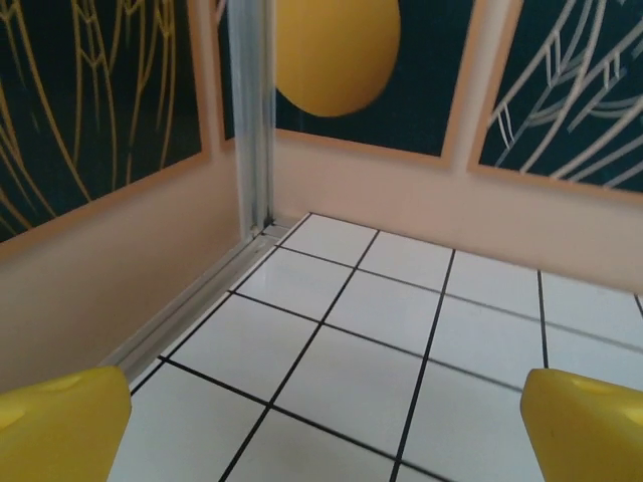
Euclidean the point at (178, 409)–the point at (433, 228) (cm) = 35.9
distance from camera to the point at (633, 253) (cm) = 42.9
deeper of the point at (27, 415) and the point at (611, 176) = point at (611, 176)
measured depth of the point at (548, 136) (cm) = 41.2
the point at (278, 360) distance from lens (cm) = 33.7
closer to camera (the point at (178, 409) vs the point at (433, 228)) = point at (178, 409)
